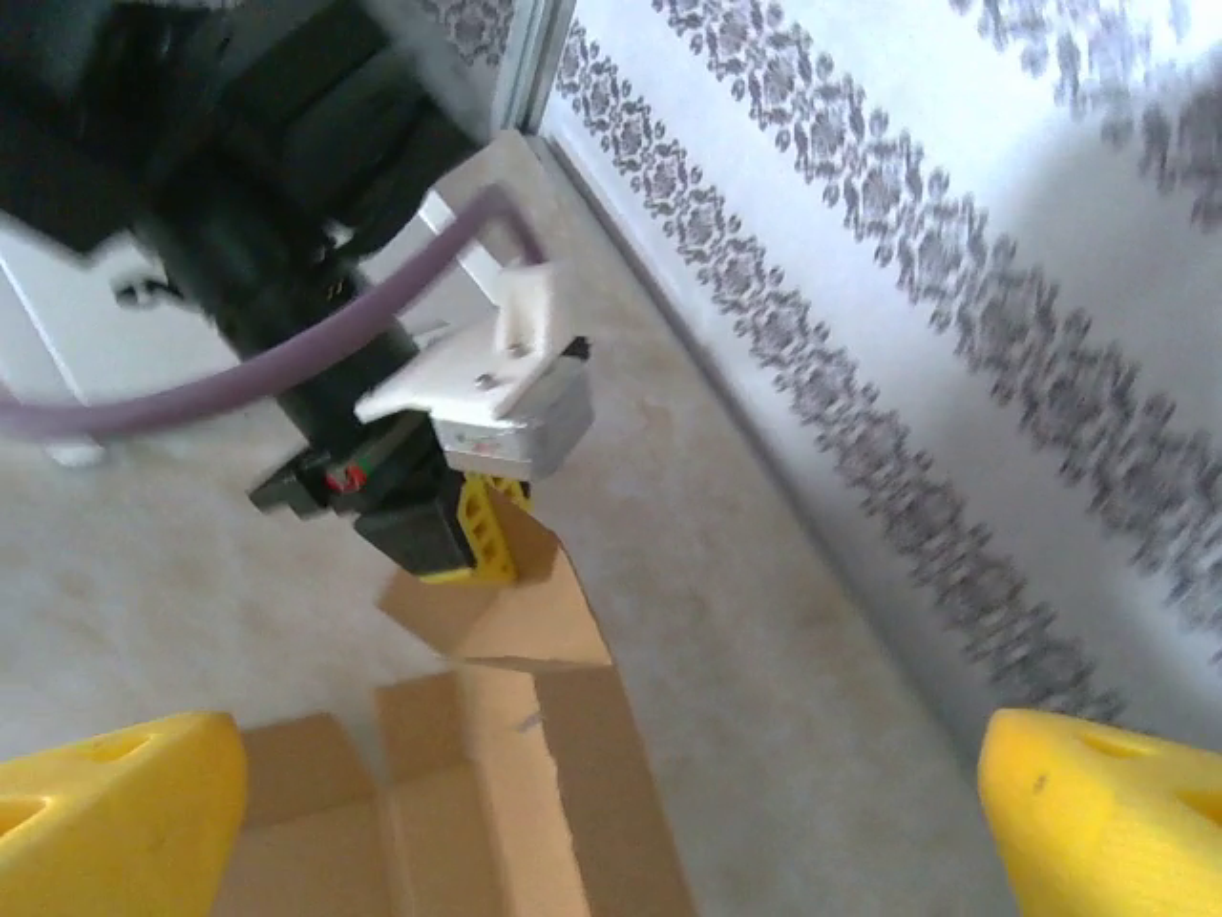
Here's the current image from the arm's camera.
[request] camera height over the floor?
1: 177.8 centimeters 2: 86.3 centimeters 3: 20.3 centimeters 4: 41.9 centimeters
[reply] 4
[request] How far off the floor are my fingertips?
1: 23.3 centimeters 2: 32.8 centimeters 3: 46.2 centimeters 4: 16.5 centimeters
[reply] 2
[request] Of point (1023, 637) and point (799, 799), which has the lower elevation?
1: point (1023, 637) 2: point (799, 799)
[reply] 2
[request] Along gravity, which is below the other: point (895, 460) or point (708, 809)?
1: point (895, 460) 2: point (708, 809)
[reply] 2
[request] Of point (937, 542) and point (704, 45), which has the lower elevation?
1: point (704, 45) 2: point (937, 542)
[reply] 2
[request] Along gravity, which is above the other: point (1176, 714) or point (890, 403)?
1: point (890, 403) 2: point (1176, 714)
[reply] 2
